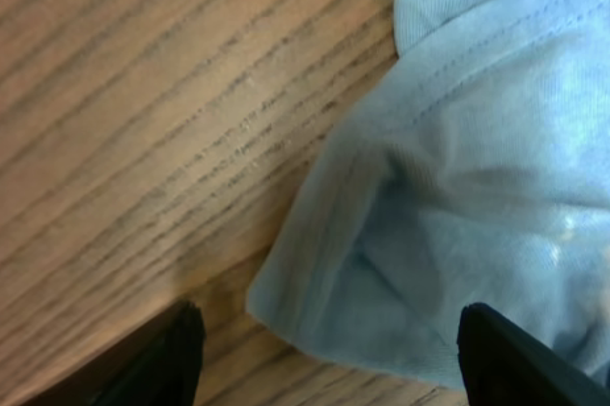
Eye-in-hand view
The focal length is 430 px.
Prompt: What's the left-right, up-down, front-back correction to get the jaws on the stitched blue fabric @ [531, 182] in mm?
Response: right: 52 mm, then up: 22 mm, then forward: 28 mm

